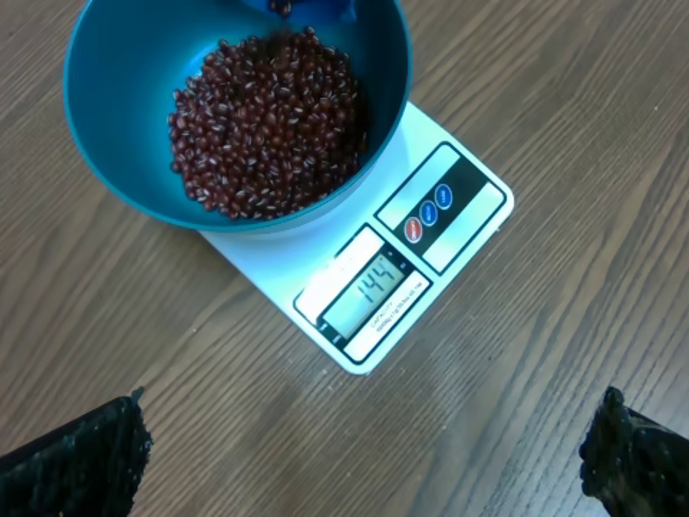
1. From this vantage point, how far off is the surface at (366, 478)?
275 mm
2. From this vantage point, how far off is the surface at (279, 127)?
258 mm
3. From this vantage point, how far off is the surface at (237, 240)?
291 mm
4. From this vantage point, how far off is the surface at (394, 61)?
232 mm
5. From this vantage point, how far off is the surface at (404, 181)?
289 mm
